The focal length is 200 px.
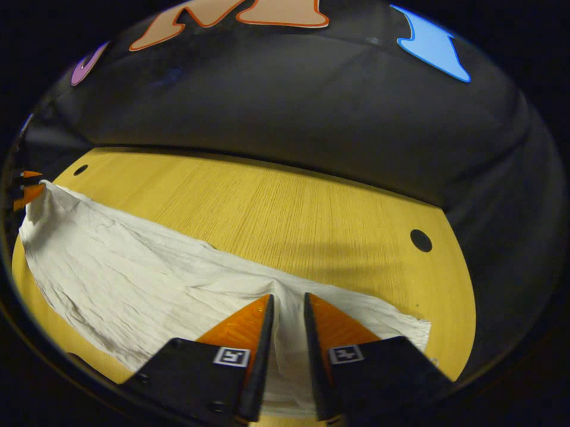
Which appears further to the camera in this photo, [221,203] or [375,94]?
[221,203]

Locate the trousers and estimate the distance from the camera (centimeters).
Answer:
(143, 273), 15.7 centimeters

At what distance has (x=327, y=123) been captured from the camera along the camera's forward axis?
0.240 m

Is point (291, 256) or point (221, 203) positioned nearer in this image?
point (291, 256)

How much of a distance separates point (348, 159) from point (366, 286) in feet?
0.749

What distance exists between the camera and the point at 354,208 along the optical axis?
11.77 inches

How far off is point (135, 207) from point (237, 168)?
0.196m

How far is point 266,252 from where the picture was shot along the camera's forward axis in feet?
0.712

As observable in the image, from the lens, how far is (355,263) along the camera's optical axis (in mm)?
226

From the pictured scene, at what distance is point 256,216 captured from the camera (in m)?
0.254

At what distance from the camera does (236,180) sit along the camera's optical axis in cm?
30.3

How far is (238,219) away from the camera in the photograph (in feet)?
0.804

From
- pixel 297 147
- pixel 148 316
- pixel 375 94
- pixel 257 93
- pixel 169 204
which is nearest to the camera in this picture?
pixel 148 316

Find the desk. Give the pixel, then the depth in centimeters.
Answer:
[273,201], 28.0 centimeters

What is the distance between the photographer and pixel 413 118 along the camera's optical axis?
0.192 metres

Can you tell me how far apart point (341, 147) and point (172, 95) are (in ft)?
0.947

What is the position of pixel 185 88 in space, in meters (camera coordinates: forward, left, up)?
(0.187, 0.143, 0.207)

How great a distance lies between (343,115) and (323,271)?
0.235 meters

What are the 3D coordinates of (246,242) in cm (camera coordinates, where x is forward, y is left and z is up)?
(22.2, 4.6, -4.0)
